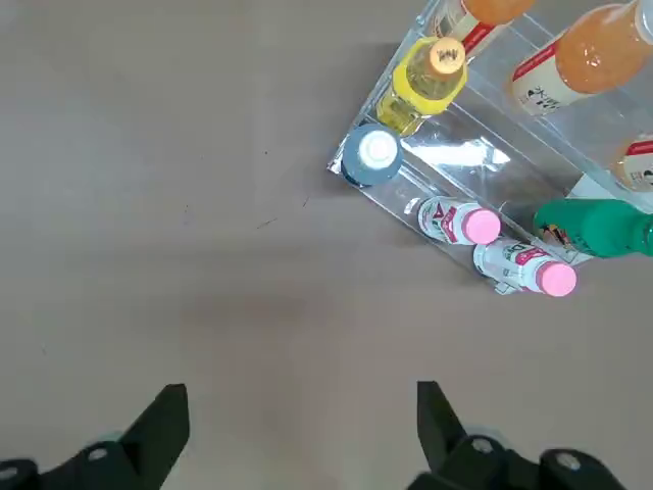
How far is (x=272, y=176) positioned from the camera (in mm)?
635

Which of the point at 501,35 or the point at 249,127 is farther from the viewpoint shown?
the point at 249,127

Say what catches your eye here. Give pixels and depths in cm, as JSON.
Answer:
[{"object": "tray", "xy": [481, 153], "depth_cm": 55.7}]

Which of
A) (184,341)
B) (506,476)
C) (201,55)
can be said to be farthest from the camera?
(184,341)

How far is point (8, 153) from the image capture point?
2.080 feet

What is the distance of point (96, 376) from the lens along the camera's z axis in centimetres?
68.1

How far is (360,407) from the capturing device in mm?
685

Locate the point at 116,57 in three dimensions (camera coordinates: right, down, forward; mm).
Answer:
(-331, -296, 614)

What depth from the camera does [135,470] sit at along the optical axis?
4.02 inches

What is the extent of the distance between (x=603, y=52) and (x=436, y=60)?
0.388 ft

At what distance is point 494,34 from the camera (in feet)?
1.136

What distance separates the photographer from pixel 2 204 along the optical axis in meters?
0.644

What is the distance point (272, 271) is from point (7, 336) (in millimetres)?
473

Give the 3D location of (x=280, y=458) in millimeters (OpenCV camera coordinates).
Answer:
(-85, 377, 698)

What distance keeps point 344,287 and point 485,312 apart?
24.1 cm

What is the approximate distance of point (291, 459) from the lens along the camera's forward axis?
698mm

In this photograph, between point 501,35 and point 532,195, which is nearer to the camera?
point 501,35

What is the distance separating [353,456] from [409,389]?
0.159 m
